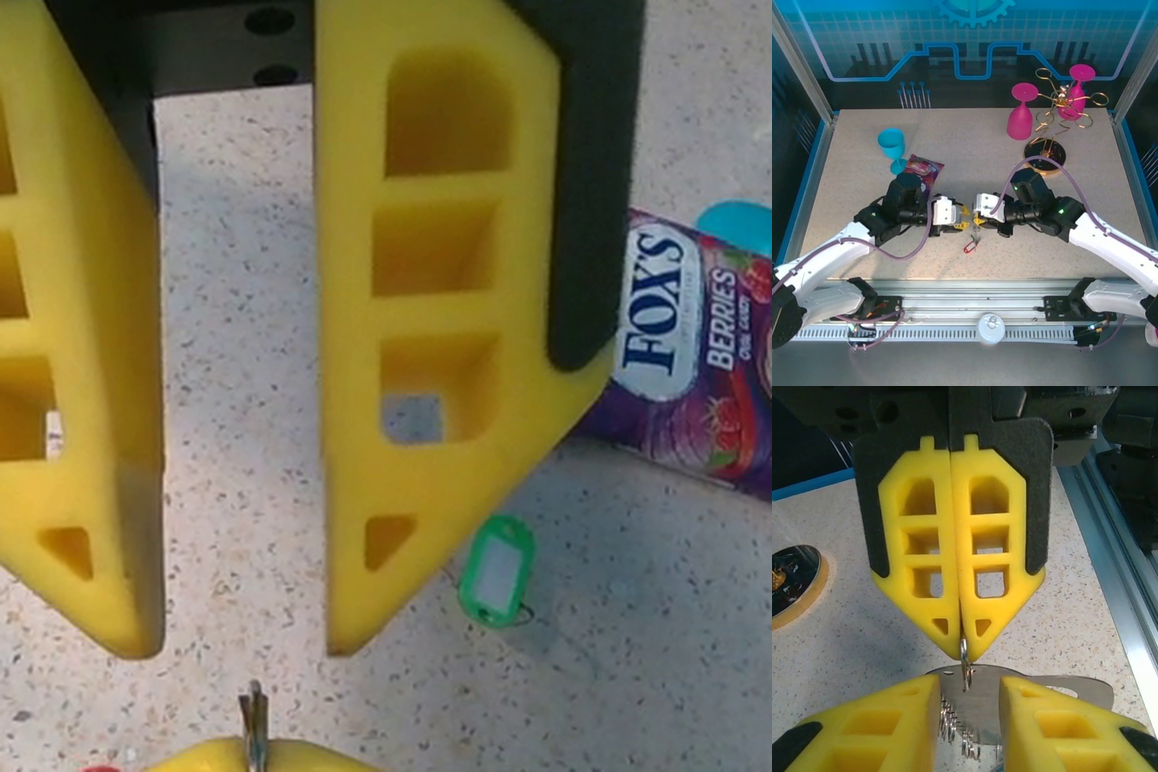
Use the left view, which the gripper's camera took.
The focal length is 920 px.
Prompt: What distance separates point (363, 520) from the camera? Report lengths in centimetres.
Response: Roughly 8.5 cm from the viewpoint.

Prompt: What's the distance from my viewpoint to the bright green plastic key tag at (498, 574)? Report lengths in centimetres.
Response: Close to 34.1 cm.

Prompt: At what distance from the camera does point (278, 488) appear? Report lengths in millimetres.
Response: Approximately 336 mm.

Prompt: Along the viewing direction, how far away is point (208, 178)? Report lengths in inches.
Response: The depth is 16.1 in.

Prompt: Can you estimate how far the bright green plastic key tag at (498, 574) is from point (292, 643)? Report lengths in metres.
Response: 0.082 m

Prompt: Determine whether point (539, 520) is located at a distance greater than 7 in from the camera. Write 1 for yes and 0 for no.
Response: 1

